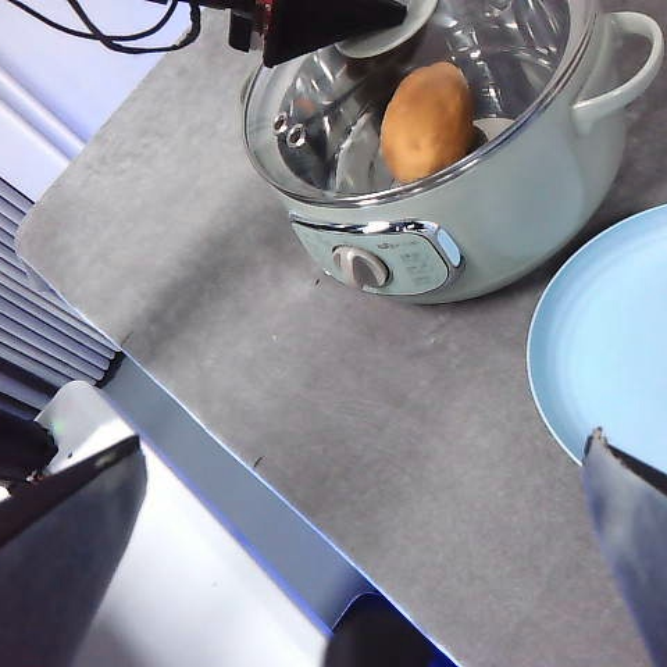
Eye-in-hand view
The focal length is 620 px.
If the arm must stay on the far side of the steamer from the lid, which side of the steamer should it be on, right or left?
right

Someone told to hand over the right one of the lid and the steamer, as seen in this photo, gives the lid. Was that wrong?
yes

